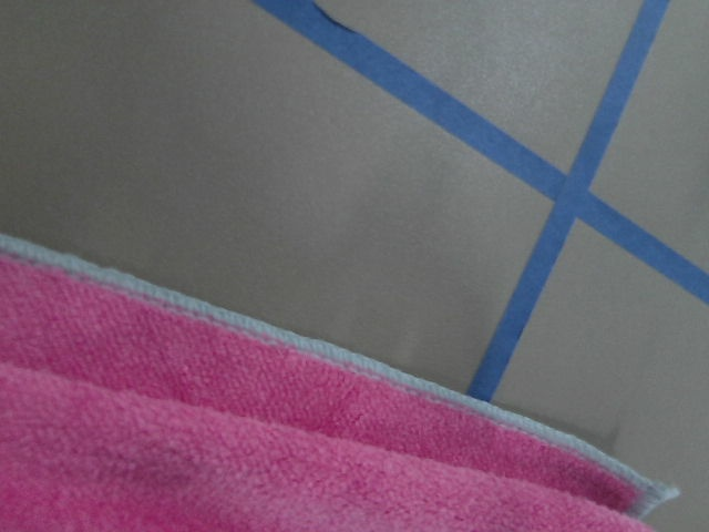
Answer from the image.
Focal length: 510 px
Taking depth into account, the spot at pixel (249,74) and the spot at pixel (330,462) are 110 mm apart.
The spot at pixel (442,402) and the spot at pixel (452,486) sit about 24 mm from each other.
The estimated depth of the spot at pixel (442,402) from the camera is 164 mm.
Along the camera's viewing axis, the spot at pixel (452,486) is 155 mm out.
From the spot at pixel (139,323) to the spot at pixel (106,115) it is 54 mm.
